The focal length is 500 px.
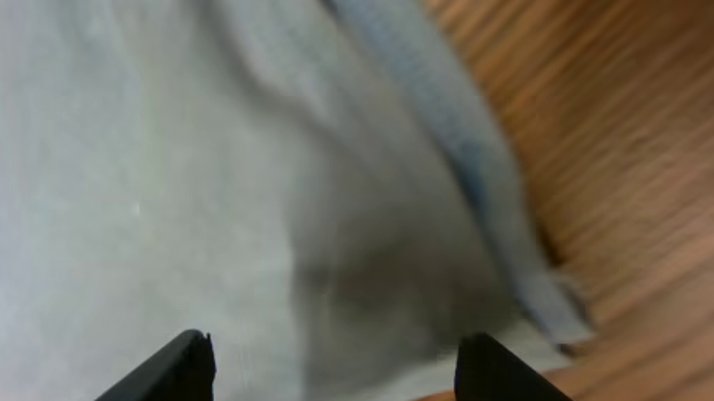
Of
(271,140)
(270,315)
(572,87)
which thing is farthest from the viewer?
(270,315)

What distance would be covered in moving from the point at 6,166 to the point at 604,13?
6.87 inches

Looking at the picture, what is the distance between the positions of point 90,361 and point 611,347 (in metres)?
0.180

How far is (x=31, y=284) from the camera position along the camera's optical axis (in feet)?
0.589

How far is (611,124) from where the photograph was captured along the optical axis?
0.110 metres

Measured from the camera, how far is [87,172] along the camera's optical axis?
0.149 metres

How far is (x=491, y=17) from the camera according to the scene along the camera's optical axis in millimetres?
105

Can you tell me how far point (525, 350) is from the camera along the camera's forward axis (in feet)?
0.464

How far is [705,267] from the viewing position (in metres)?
0.119

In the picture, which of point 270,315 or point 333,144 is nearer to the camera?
point 333,144

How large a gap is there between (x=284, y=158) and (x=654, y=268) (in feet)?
0.308

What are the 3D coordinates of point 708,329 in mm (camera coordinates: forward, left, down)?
(126, -85, 31)

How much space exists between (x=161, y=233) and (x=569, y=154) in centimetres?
11.7

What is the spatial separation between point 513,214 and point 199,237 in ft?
0.295

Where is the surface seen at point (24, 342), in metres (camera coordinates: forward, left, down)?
(0.197, 0.134, 0.057)

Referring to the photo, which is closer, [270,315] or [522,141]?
[522,141]

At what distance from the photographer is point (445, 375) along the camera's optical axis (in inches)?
6.00

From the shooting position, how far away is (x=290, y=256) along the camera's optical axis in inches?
5.73

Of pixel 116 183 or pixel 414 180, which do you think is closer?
pixel 414 180

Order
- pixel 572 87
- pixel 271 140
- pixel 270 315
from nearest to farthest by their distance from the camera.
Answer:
1. pixel 572 87
2. pixel 271 140
3. pixel 270 315

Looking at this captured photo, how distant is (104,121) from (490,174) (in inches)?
4.21

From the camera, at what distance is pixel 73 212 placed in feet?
0.520

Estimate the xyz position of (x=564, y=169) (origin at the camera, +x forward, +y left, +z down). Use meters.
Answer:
(0.116, -0.047, -0.007)
